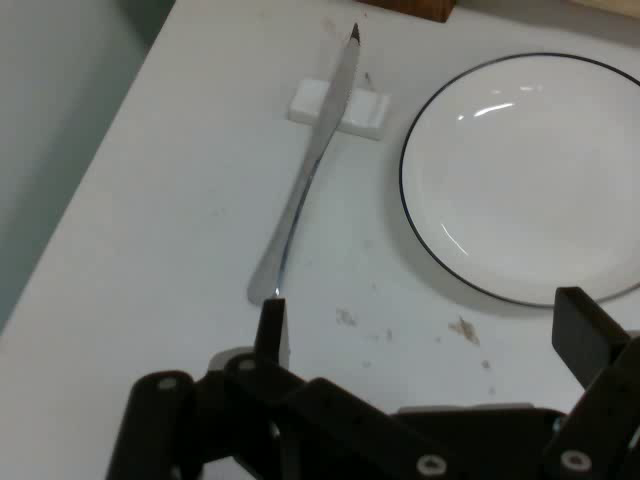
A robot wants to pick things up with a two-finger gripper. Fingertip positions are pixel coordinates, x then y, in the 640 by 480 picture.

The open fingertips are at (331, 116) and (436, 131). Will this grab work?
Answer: No

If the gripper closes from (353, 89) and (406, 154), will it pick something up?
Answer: No

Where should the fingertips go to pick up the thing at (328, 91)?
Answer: [[291, 92], [402, 110]]

